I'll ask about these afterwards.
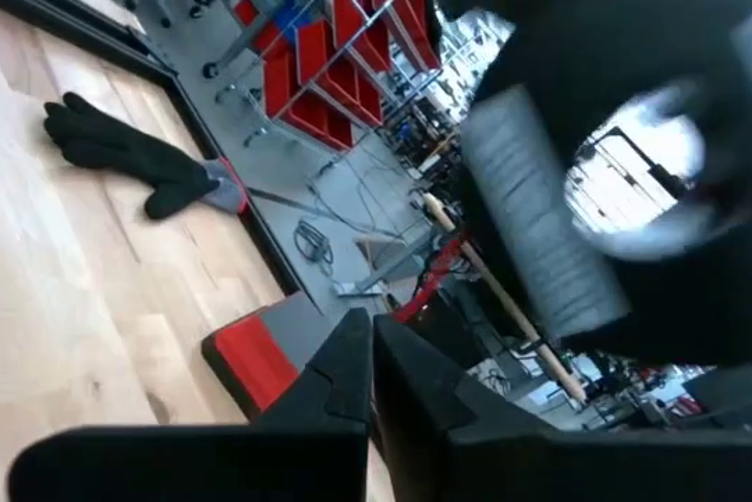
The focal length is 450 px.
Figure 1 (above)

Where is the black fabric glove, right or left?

Left

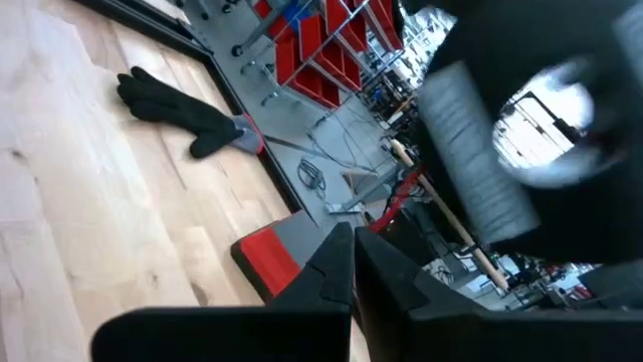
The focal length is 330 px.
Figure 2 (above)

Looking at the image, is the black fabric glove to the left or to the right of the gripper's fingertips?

Left

